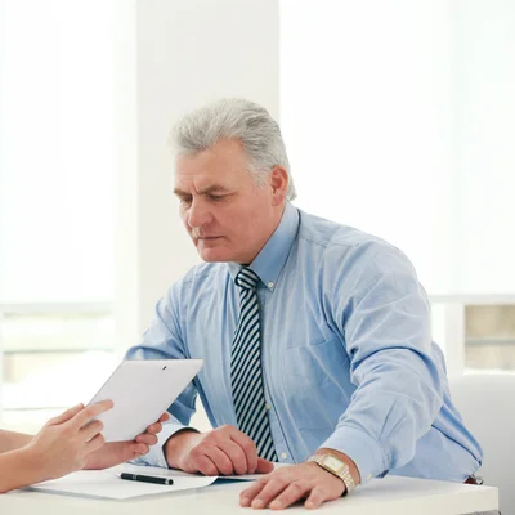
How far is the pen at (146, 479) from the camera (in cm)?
338.7
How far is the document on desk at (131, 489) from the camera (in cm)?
337.2
